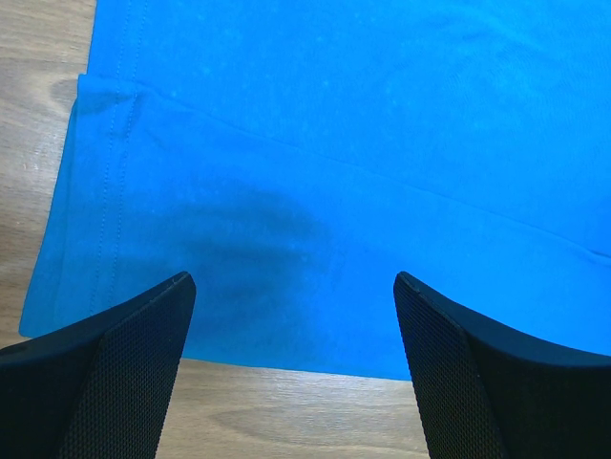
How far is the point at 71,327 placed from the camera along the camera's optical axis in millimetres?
91

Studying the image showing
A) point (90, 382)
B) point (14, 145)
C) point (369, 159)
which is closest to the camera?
point (90, 382)

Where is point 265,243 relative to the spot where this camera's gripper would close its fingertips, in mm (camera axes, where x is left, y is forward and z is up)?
(15, 45, 14)

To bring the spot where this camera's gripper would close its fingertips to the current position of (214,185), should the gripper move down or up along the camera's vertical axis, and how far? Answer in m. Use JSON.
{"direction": "up", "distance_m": 0.043}

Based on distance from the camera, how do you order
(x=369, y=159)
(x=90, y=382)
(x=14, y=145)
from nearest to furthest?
(x=90, y=382) < (x=14, y=145) < (x=369, y=159)

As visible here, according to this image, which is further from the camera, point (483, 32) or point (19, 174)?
point (483, 32)

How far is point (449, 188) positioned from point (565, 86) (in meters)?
0.107

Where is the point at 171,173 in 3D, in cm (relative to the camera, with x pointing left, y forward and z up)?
(6.6, 17.9, 2.9)

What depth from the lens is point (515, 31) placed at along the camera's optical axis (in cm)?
22.2

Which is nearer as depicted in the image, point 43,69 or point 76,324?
point 76,324

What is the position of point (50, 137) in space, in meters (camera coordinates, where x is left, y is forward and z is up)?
(0.115, 0.165, 0.043)

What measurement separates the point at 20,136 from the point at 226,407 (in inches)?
6.36

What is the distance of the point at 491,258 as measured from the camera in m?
0.230

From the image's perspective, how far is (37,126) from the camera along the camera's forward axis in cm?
16.4

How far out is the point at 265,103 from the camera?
0.616 ft

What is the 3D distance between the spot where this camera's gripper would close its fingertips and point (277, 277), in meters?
0.049

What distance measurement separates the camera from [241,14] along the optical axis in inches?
7.13

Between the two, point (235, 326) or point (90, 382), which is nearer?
point (90, 382)

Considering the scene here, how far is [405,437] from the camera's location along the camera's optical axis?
226 millimetres

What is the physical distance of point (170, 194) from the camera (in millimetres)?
180

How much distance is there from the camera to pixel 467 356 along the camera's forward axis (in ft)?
0.270

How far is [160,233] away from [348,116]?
0.114 meters

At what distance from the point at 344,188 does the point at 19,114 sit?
154mm

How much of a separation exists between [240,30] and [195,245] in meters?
0.108

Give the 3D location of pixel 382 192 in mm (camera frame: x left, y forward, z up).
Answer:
(-41, 208, 23)

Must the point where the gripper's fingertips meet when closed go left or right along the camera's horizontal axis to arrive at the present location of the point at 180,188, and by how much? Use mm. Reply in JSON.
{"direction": "left", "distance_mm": 55}

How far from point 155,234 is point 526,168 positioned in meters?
0.221
